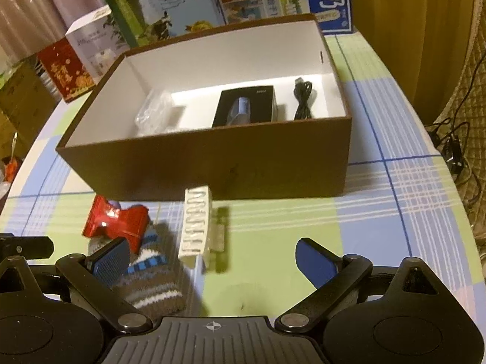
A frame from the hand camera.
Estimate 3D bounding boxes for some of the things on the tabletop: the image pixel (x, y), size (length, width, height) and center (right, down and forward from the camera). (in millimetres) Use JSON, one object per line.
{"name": "white plastic object", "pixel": [201, 235], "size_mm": [87, 32, 46], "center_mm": [-43, 55, 295]}

